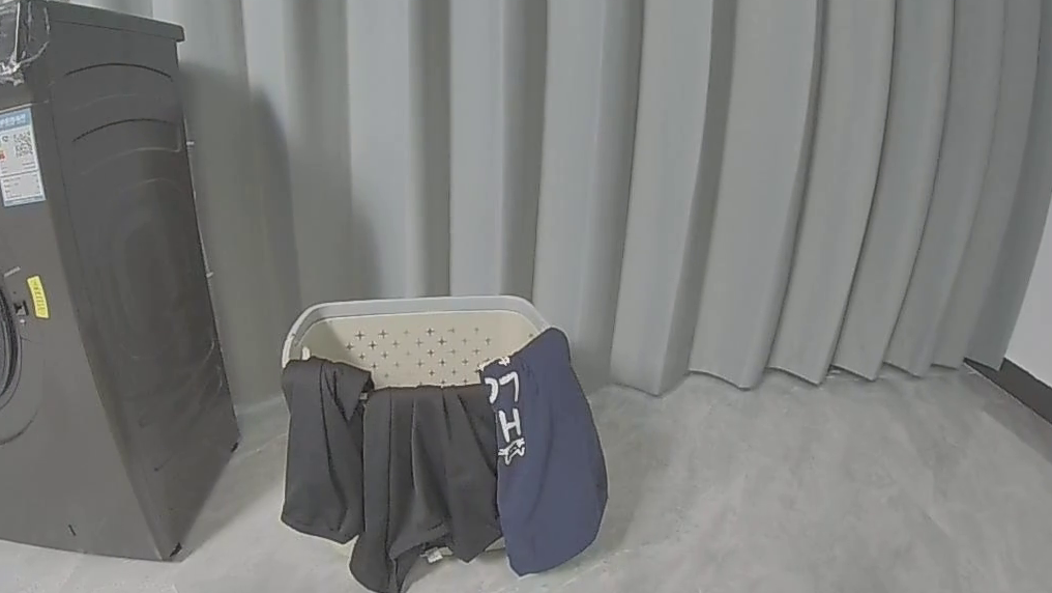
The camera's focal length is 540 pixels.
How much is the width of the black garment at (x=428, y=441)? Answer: 7 inches.
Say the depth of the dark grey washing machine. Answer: 23 inches.
